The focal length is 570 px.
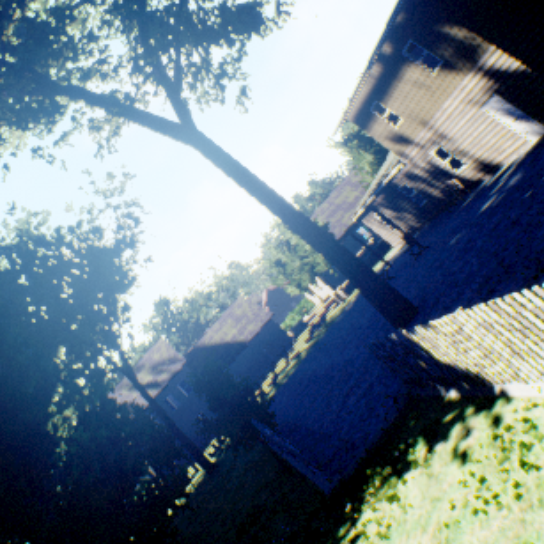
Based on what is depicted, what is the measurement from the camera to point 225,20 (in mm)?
18434

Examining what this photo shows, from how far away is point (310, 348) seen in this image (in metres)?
39.9

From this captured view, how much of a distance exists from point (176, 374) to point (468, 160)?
4251cm

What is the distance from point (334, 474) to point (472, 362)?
17.3 feet

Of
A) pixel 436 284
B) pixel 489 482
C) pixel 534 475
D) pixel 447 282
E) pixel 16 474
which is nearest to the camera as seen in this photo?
pixel 534 475

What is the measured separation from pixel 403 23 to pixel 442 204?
1174 cm

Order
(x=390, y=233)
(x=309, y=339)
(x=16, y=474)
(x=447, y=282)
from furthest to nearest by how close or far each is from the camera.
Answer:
(x=309, y=339) → (x=390, y=233) → (x=16, y=474) → (x=447, y=282)

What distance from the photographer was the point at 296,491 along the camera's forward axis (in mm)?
20038

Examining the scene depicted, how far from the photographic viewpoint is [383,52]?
2433 cm

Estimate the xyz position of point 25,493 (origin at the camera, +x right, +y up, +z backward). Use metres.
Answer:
(-10.13, -8.86, -23.46)

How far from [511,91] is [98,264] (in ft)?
74.6

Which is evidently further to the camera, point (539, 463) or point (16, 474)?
point (16, 474)

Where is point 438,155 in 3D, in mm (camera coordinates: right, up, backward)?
(7784, 5842, -28442)

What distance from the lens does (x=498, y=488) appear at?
7286 millimetres

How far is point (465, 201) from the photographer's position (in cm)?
2766

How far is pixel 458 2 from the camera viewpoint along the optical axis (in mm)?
20817

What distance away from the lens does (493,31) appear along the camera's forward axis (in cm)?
2071

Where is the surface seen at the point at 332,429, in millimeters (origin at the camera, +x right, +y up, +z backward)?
(1415, -3991, -16446)

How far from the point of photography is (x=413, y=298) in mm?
20556

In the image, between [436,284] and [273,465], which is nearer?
[436,284]

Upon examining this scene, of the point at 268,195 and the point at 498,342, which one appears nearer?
the point at 498,342

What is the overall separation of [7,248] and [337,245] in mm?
27911

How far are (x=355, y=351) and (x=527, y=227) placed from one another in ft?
31.7
